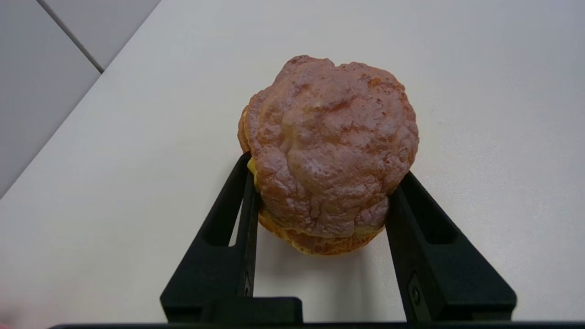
In this image, the depth of the cream puff located at (326, 150) is roughly 9.7 cm.
From the image, the width of the cream puff located at (326, 150) is estimated at 6.6 cm.
